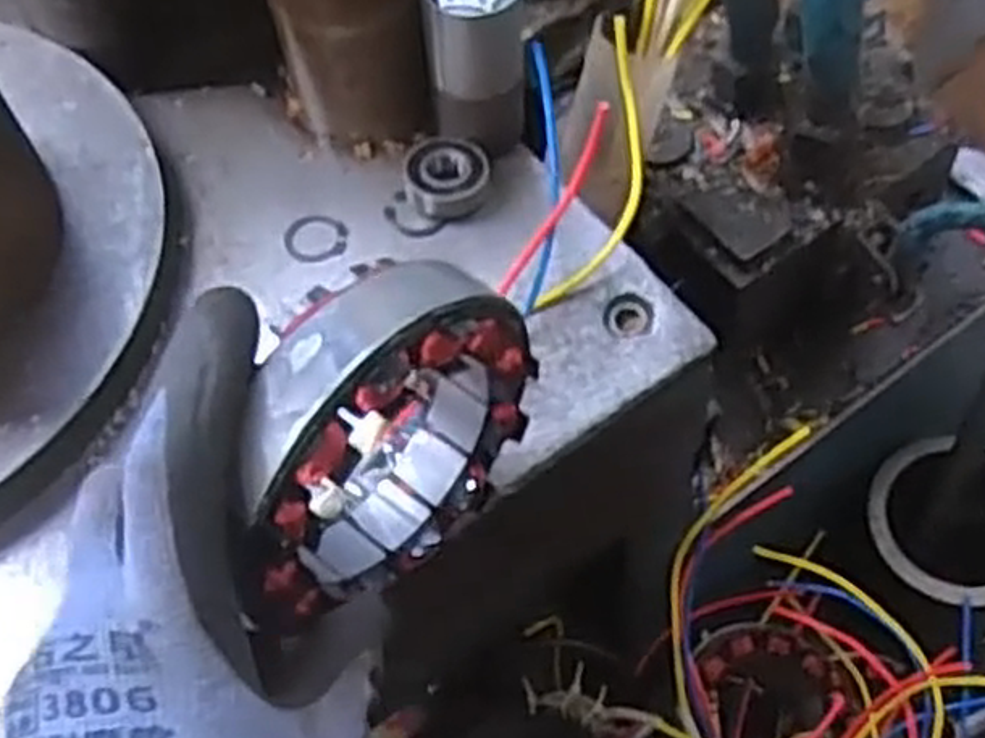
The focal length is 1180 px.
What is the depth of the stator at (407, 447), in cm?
35.1
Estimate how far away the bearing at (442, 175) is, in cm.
47.6
